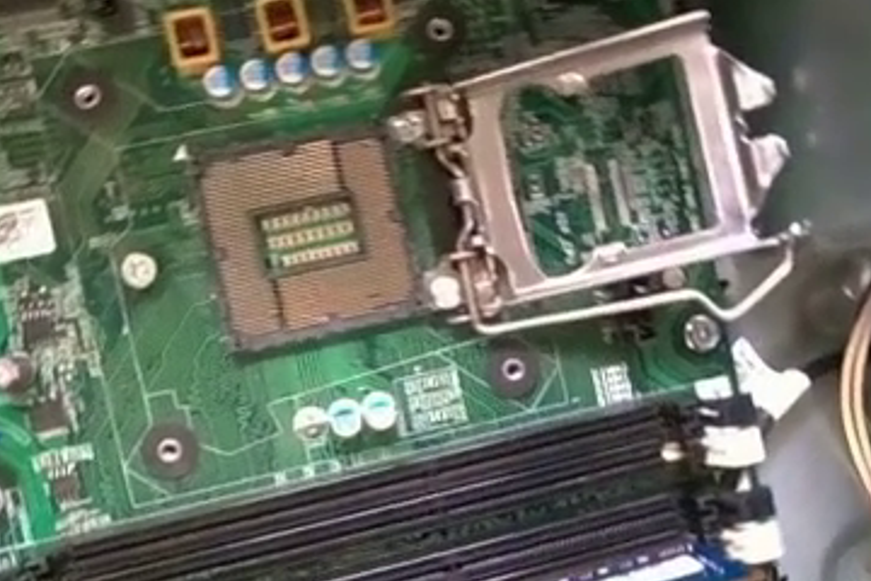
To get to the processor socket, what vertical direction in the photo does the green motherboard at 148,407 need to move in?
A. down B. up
B
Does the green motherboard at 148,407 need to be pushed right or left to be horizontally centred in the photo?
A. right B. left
A
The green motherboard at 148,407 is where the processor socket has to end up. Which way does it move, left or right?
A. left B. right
A
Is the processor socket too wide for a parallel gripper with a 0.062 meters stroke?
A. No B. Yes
A
